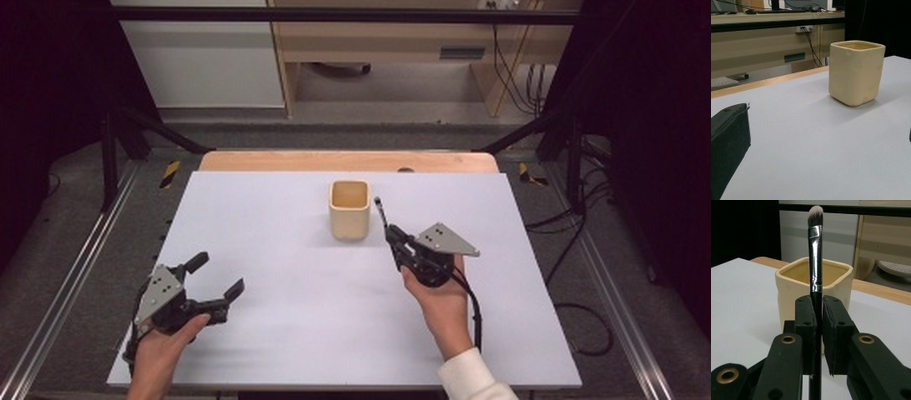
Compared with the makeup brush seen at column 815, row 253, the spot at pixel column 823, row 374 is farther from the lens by 137 mm.
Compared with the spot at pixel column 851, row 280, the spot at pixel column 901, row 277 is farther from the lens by 1492 mm.
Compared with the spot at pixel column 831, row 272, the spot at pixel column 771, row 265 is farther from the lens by 330 mm.
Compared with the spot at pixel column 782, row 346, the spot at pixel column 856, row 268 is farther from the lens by 1435 mm.
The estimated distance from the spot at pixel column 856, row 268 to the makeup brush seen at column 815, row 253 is 1478 mm.
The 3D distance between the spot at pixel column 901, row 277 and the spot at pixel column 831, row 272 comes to 1684 mm.
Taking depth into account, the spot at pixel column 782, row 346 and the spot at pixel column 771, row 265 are 555 mm apart.
